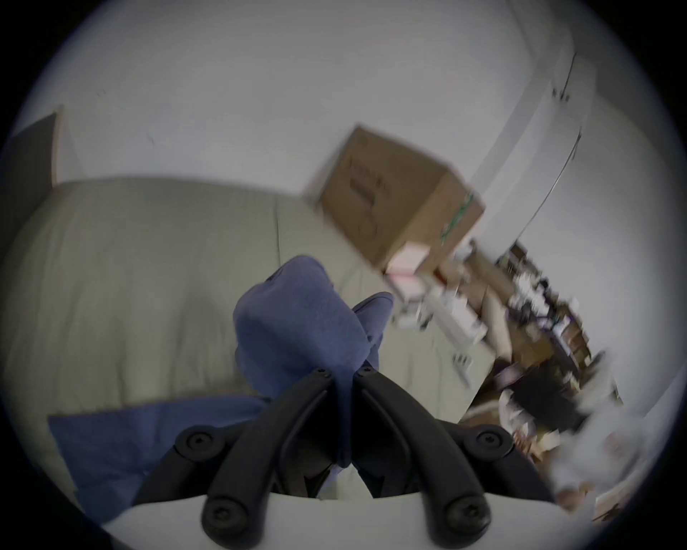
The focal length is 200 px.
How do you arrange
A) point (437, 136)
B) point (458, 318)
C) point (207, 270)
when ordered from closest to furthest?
1. point (207, 270)
2. point (458, 318)
3. point (437, 136)

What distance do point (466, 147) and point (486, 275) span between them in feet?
3.361

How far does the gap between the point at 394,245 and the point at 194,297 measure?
633 millimetres

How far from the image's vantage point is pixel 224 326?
13.60 inches

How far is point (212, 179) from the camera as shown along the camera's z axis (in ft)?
2.361

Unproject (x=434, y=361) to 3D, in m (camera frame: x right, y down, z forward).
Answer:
(0.295, 0.279, 0.582)

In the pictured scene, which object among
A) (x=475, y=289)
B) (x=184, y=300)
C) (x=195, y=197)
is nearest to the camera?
(x=184, y=300)

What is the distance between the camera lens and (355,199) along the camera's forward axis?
2.808 ft

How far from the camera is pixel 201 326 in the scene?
1.038 ft

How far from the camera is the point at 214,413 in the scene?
18.9cm

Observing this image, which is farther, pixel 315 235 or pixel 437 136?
pixel 437 136

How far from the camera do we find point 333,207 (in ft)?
3.178

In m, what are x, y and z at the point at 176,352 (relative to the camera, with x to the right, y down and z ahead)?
(-0.286, 0.130, 0.254)

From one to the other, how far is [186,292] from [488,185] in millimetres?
2463

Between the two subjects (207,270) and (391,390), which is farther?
(207,270)

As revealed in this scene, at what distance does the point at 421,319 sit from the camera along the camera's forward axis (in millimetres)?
732

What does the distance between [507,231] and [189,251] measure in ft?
10.813

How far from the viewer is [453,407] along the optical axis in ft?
1.526

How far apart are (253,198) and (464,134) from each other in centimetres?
149.2

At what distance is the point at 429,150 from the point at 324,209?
837 mm

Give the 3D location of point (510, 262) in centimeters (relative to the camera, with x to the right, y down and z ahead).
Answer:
(226.1, -18.7, 217.1)

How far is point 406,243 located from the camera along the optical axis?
74.2 centimetres
